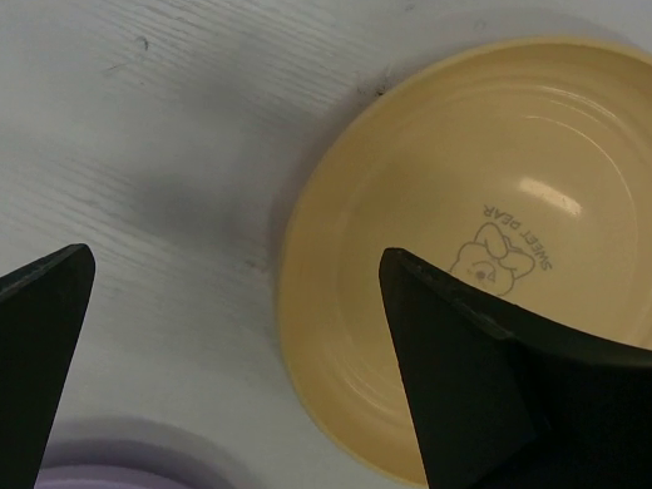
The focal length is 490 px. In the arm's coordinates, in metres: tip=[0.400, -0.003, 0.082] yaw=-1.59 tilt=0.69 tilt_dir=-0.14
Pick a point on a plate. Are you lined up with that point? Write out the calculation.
Plate: pixel (505, 166)
Going straight down, the gripper lands at: (229, 212)
Offset right in the image ≈ 0.117 m
Offset up in the image ≈ 0.019 m
Image right, in the arm's axes = (cos(yaw), sin(yaw)) = (cos(-1.59), sin(-1.59)) = (-0.019, -1.000)
Image up, in the arm's axes = (-sin(yaw), cos(yaw)) = (1.000, -0.019)
Move = offset right × image right + offset up × image up = 0.117 × (-0.019, -1.000) + 0.019 × (1.000, -0.019) = (0.017, -0.117) m
Goal = tip + move = (0.400, -0.003) + (0.017, -0.117) = (0.417, -0.120) m
Length of the move = √(0.017² + (-0.117)²) = 0.118 m
Lined up (within 0.02 m)? 0.118 ≥ 0.02, so no
